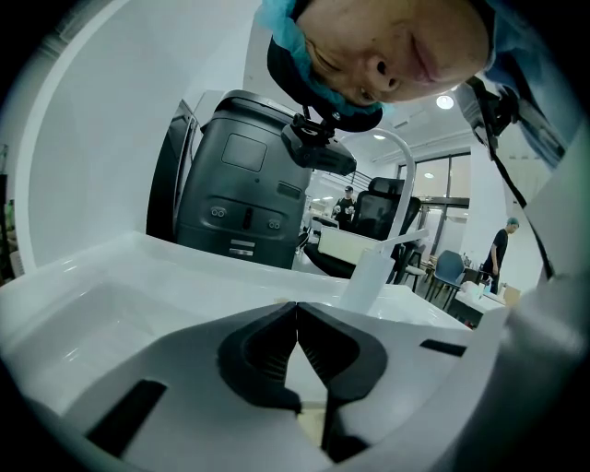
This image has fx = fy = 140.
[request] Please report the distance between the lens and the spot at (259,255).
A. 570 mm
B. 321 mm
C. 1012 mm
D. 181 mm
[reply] A
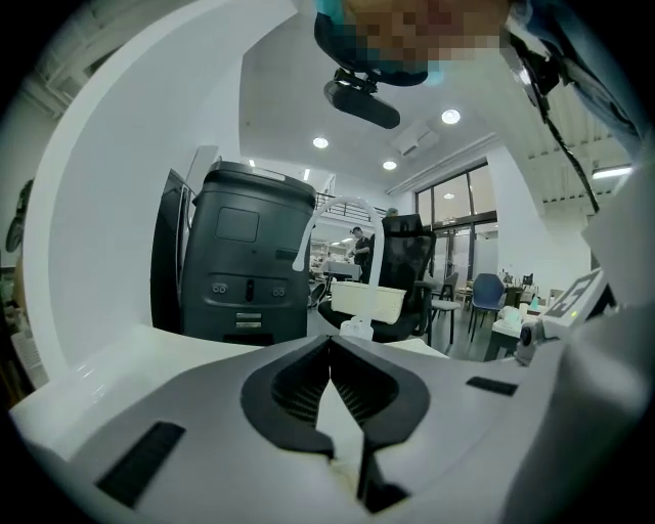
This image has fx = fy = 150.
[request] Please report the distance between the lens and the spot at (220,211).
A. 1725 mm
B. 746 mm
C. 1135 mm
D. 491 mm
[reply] D
